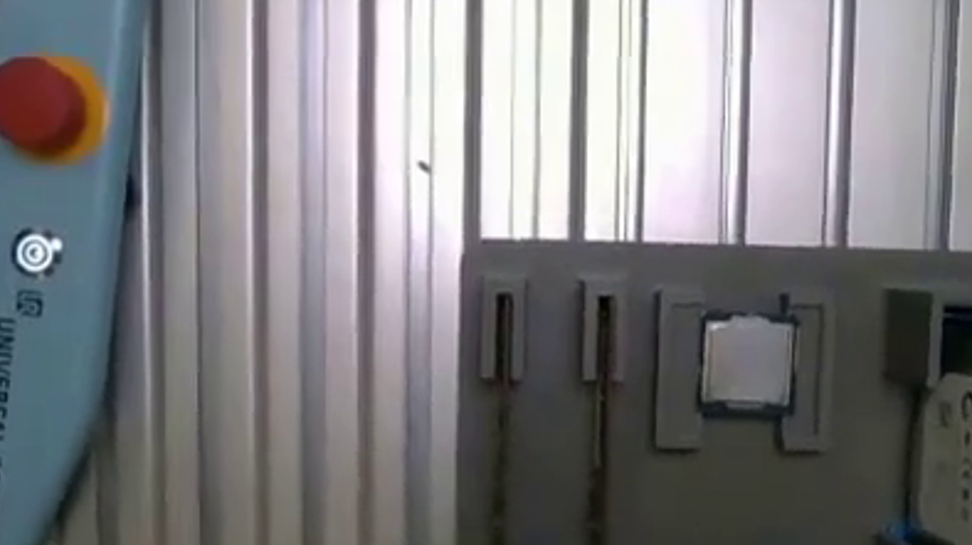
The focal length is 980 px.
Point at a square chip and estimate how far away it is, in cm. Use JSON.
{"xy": [748, 363], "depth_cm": 35.5}
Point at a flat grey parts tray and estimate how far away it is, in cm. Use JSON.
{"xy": [716, 528], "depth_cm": 37.1}
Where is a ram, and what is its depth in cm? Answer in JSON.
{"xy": [598, 467], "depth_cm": 36.5}
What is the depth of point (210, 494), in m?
0.377
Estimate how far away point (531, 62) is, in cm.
36.5
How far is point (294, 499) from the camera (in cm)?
37.6
